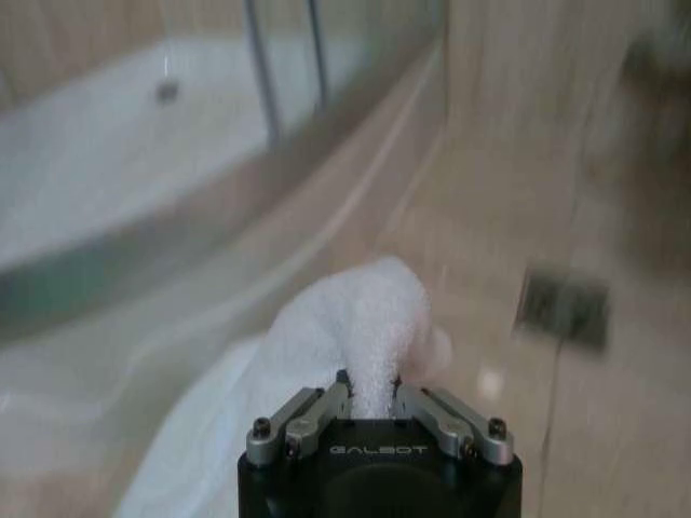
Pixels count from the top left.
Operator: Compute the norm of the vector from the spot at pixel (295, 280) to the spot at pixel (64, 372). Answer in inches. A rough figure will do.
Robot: 11 inches.
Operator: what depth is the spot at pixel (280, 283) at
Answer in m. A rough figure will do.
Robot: 0.48 meters.
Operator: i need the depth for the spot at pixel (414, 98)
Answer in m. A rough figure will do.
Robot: 0.66 meters.
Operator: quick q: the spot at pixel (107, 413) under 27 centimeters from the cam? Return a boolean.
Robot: False
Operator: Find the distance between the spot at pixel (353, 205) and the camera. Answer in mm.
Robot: 559 millimeters.
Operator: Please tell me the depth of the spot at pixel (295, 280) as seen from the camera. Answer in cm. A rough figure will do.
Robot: 49 centimeters.
